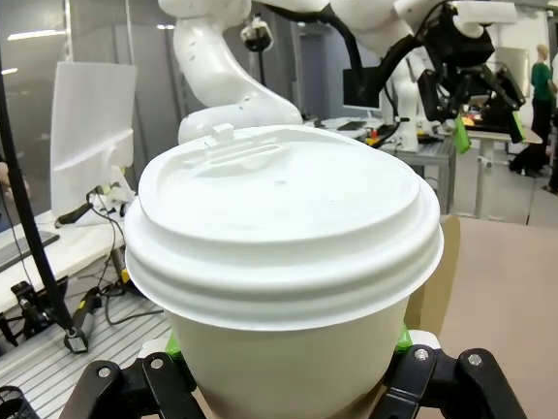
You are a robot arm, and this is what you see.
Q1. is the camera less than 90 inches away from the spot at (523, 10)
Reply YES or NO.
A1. NO

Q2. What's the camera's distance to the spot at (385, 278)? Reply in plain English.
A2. From the viewpoint of this photo, the spot at (385, 278) is 68 millimeters away.

